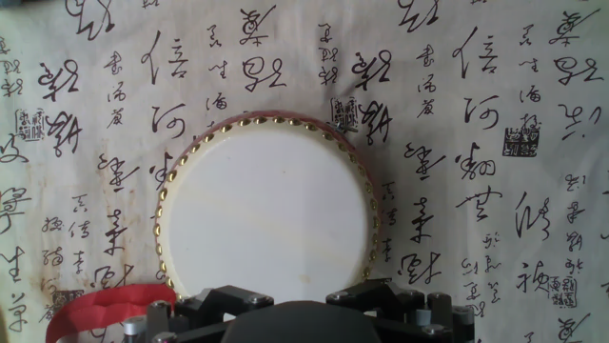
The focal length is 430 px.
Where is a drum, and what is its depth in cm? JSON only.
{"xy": [267, 222], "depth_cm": 29.6}
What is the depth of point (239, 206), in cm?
29.5
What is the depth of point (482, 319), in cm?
41.6
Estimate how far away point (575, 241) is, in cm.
41.6
